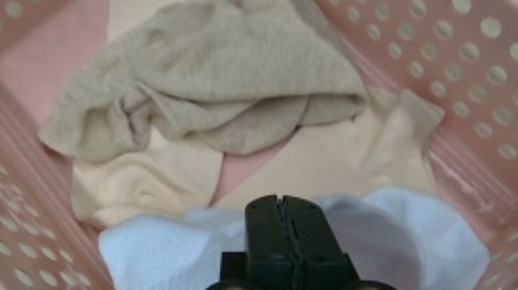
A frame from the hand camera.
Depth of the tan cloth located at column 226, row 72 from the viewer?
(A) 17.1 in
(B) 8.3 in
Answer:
B
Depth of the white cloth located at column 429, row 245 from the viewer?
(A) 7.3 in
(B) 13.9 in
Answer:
A
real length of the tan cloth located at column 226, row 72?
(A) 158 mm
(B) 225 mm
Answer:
A
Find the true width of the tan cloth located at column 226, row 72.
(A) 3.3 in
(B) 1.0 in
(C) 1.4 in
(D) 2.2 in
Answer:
A
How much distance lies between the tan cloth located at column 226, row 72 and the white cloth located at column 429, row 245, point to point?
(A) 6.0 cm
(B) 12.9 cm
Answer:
B
